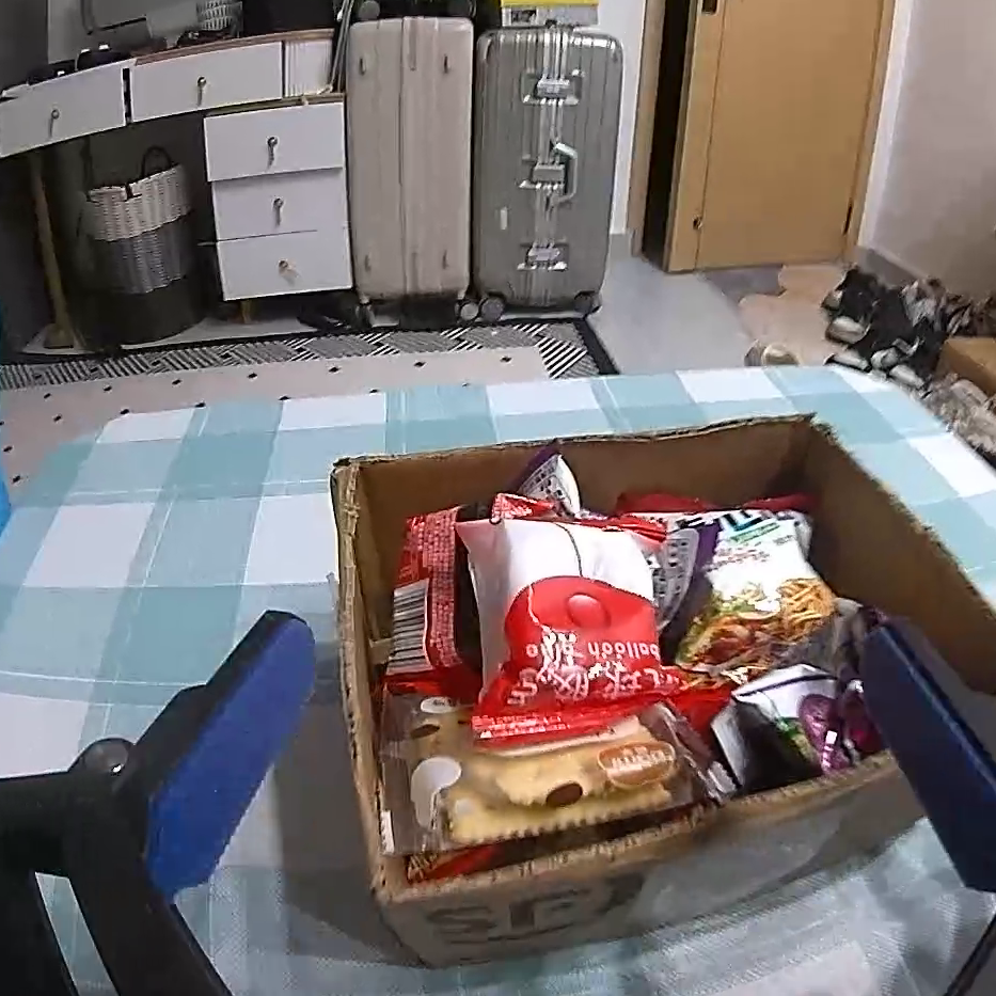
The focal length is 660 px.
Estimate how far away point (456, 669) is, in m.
0.215
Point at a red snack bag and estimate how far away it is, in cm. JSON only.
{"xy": [563, 590], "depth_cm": 20.5}
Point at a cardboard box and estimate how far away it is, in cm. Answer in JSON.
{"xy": [990, 364], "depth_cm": 172.0}
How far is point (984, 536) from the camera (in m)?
0.435
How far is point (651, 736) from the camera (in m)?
0.195
